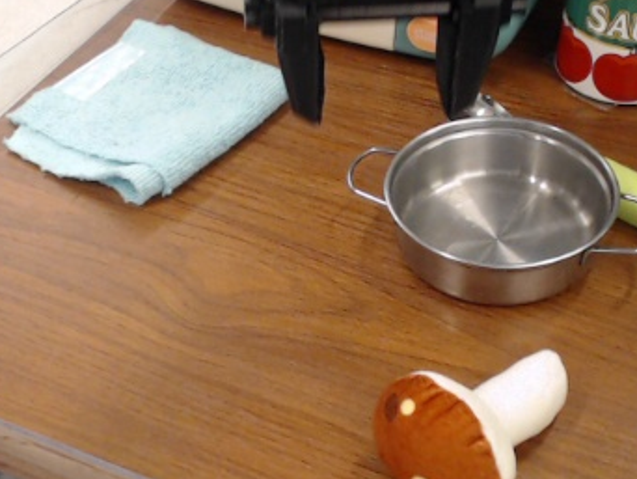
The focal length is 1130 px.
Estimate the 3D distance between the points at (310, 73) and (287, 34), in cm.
1.9
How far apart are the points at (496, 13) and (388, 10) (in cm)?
3.8
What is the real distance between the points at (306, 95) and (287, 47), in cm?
2.3
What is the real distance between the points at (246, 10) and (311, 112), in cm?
4.6
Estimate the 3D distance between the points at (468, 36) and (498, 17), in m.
0.012
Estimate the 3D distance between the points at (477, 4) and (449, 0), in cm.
1.2
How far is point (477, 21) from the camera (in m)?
0.398
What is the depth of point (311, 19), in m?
0.388
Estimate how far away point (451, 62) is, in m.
0.423
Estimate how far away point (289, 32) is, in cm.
39.1
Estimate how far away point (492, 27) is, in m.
0.401
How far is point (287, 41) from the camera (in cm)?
39.3
